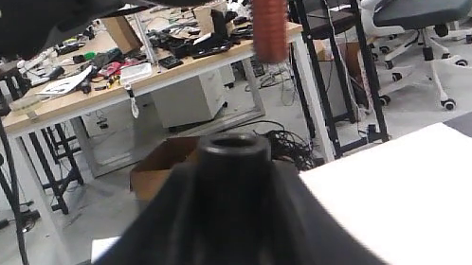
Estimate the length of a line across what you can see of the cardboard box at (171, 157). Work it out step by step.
Actual size ≈ 39.6 cm
Opposite edges: (133, 190), (195, 137)
Size in the image = √((195 − 133)² + (190 − 137)²) = 82 px
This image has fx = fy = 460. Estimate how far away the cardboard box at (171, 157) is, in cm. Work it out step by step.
Depth = focal length × actual size ÷ size in the image = 460 × 39.6 ÷ 82 = 222.1 cm
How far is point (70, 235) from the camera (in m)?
2.370
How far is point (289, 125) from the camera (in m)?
2.711
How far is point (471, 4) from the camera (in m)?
2.434
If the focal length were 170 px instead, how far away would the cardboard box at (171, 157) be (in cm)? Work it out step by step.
Depth = focal length × actual size ÷ size in the image = 170 × 39.6 ÷ 82 = 82.1 cm
